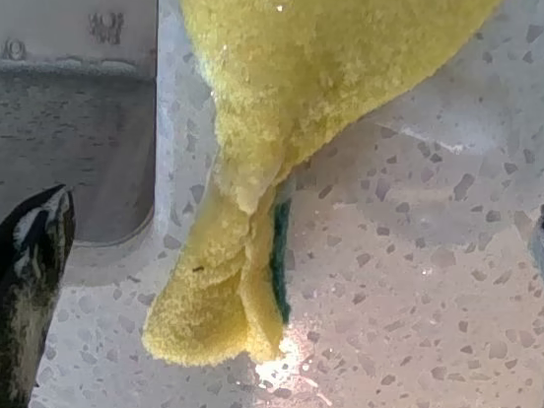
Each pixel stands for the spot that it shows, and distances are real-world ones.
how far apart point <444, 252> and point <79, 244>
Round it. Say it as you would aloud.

Nine centimetres.

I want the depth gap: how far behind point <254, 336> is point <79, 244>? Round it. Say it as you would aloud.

Three centimetres.

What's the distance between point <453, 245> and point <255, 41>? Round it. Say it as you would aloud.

Six centimetres.

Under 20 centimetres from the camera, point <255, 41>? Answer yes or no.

Yes.

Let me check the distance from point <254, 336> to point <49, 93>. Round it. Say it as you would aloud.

Twenty-one centimetres.

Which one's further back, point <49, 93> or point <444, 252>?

Point <49, 93>.

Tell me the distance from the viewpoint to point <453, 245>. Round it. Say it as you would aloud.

Fourteen centimetres.

